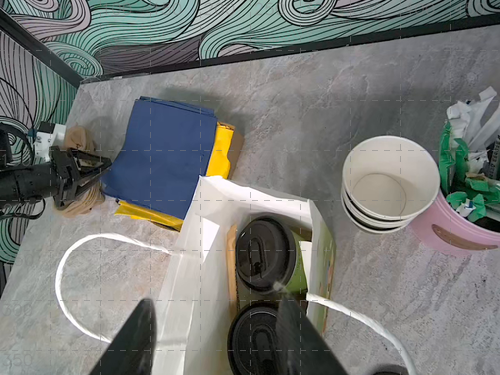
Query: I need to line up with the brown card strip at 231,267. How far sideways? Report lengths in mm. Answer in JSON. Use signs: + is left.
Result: {"left_mm": -24}
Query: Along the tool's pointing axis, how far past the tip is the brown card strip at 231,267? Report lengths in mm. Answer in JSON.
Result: {"value_mm": 189}
